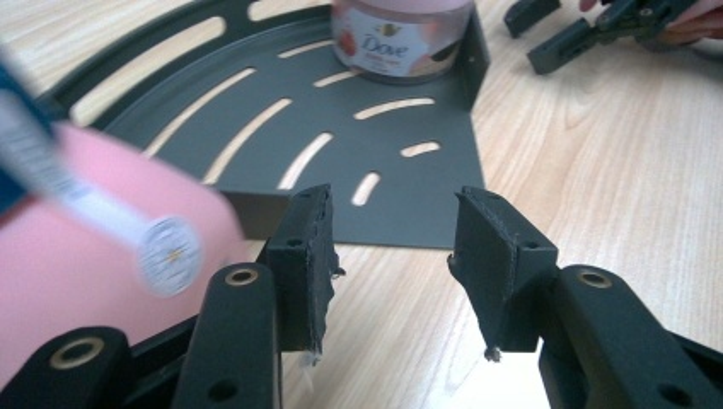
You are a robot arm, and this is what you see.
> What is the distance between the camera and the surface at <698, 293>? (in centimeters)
It's 18.2 cm away.
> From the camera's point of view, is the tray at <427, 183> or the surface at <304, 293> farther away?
The more distant is the tray at <427, 183>.
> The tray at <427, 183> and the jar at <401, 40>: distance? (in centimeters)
Looks like 9.1 cm.
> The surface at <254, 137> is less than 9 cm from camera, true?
Nope
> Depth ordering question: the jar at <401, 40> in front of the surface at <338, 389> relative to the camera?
Nope
